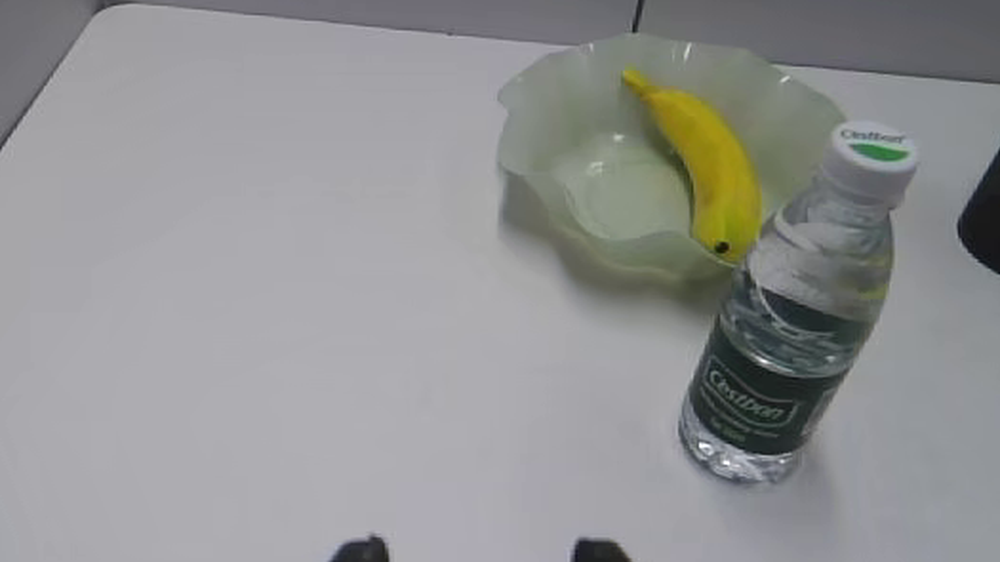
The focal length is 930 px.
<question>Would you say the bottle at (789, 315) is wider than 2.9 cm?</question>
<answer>yep</answer>
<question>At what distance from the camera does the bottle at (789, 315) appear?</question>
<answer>36.4 cm</answer>
